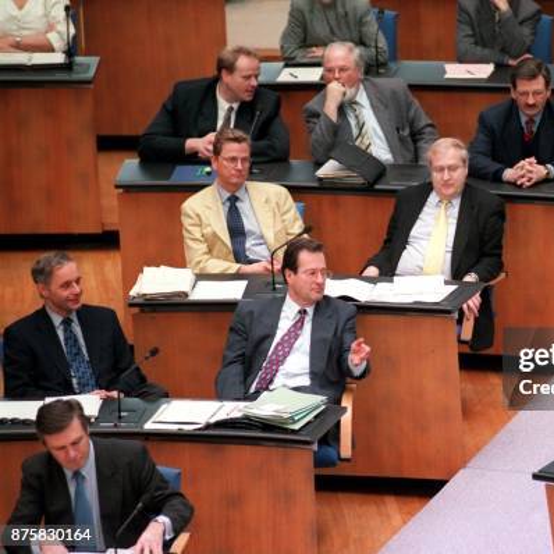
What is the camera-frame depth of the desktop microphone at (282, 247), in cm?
1328.9
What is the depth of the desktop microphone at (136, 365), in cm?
1251.6
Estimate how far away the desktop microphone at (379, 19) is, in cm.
1791.4
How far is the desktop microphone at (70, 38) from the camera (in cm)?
1720.3
